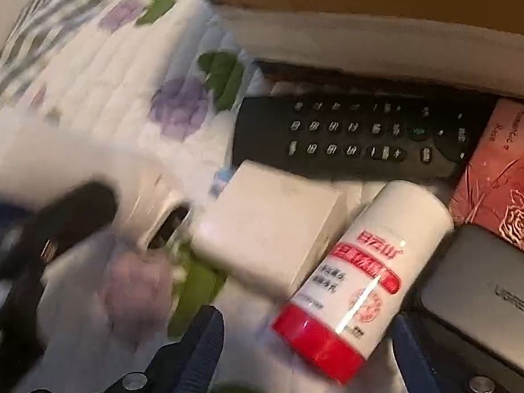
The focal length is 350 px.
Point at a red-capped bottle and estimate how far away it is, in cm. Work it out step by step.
Position in the image: (363, 282)
Opposite edges: (333, 247), (401, 303)
Size in the image = √((401 − 333)² + (303 − 247)²) = 88 px
Actual size ≈ 2.9 cm
Depth = focal length × actual size ÷ size in the image = 350 × 2.9 ÷ 88 = 11.5 cm
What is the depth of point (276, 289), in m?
0.127
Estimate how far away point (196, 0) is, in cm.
20.8
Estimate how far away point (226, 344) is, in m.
0.132
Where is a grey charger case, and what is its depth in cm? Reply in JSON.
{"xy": [508, 302], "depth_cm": 9.6}
